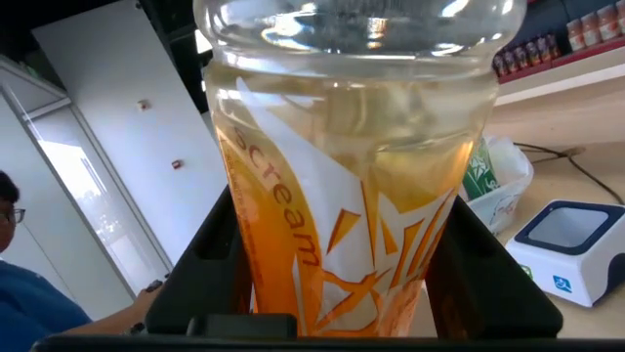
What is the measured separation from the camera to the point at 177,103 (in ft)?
11.391

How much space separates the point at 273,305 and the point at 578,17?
2.425 metres

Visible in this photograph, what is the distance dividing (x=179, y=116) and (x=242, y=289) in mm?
3767

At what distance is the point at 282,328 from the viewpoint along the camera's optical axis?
0.061 meters

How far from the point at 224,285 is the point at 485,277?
60 millimetres

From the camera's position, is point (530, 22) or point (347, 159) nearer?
point (347, 159)

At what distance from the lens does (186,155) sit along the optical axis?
11.584 feet

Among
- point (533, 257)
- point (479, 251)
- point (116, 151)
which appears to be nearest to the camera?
point (479, 251)

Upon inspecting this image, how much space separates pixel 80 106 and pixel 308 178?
4.129 metres

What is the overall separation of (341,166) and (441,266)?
45 millimetres

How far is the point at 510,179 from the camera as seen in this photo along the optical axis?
1.809 feet

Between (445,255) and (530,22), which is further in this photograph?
(530,22)

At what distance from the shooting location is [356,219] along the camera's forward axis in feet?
0.228

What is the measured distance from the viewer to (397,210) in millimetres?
71

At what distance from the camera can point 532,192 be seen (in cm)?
61.4

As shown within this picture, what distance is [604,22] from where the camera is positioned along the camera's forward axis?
62.88 inches

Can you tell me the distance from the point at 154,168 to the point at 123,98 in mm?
802

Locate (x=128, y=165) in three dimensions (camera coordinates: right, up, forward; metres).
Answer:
(-2.011, 0.112, 3.444)

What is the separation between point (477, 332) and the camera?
0.217 feet

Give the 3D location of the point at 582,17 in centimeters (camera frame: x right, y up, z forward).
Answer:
(147.0, 87.1, 175.5)

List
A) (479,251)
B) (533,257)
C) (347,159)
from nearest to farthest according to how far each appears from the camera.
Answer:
(347,159), (479,251), (533,257)

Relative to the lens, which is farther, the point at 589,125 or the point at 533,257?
the point at 589,125

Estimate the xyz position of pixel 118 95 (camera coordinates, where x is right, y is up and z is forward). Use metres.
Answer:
(-2.064, 0.854, 3.352)
